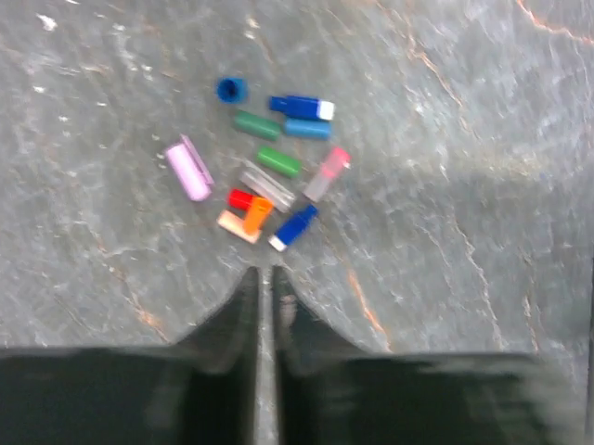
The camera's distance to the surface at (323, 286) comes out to 304 millimetres.
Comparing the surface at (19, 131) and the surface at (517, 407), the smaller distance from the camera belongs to the surface at (517, 407).
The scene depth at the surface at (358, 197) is 285 millimetres.
